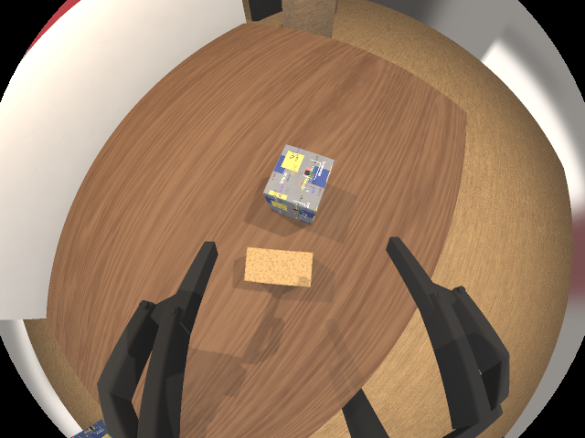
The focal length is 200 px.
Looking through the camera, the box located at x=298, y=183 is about 20.8 cm away.
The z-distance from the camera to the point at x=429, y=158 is 29.1 cm.
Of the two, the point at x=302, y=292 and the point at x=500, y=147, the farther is the point at x=500, y=147.
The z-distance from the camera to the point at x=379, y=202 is 27.4 cm.
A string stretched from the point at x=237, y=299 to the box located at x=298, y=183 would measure 17.5 cm.
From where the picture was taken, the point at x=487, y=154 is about 99.5 cm away.
